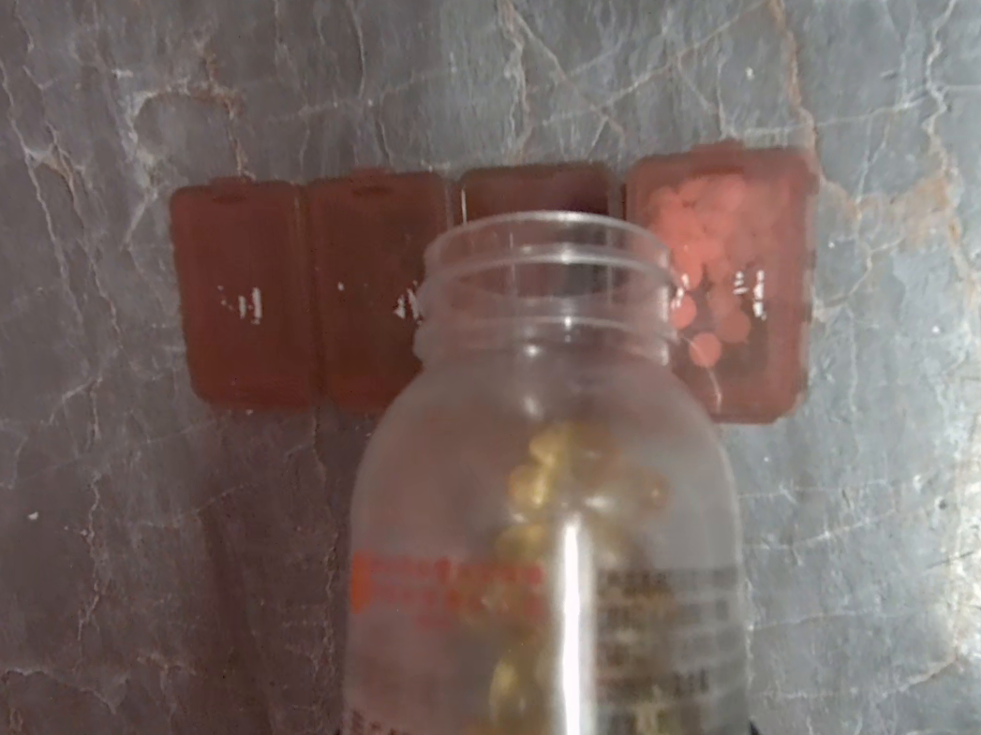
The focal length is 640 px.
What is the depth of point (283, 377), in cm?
12.1
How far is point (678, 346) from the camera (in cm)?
10.1
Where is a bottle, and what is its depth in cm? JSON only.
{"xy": [545, 661], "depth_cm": 6.0}
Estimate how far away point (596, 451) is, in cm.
6.6
